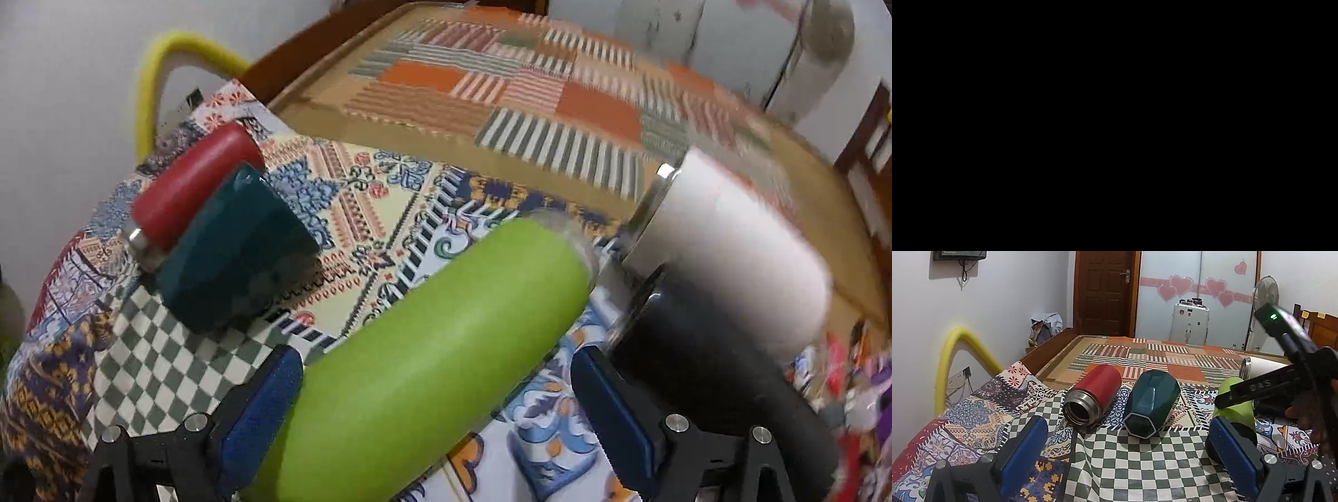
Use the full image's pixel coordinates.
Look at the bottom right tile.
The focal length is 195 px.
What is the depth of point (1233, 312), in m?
2.038
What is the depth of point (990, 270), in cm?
98.8
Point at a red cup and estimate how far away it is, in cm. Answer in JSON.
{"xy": [1094, 398], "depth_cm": 25.0}
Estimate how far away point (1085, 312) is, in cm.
278.5
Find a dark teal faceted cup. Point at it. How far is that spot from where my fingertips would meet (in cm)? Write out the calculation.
Where the fingertips would meet: pixel (1128, 412), depth ≈ 13.1 cm
Dark teal faceted cup: pixel (1150, 404), depth ≈ 23.2 cm
Forward = object depth − fingertip depth = 23.2 − 13.1 = 10.1 cm
Right of the fingertips ≈ 2.8 cm
Down from the fingertips ≈ 1.8 cm
Distance = √(forward² + right² + down²) = √(10.1² + 2.8² + 1.8²) = 10.6 cm
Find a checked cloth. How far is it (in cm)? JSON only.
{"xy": [1144, 490], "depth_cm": 16.7}
